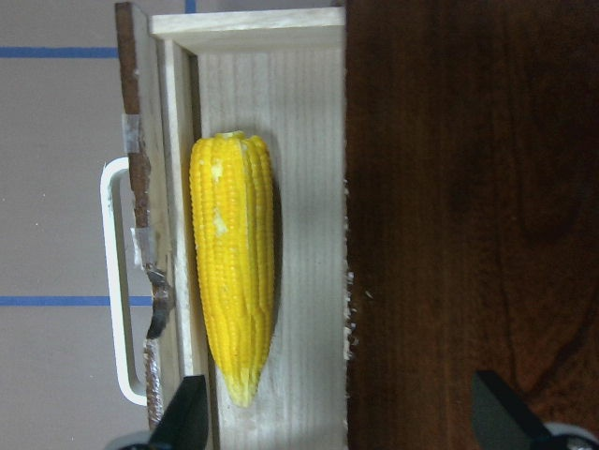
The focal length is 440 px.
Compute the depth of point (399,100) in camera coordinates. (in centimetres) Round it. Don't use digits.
Twenty-one centimetres.

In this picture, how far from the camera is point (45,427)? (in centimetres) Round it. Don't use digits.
Forty-seven centimetres.

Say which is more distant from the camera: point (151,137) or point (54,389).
Point (54,389).

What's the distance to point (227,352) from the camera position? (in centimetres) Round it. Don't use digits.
Twenty-nine centimetres.

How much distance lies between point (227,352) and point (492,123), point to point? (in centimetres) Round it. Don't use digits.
Twenty-one centimetres.

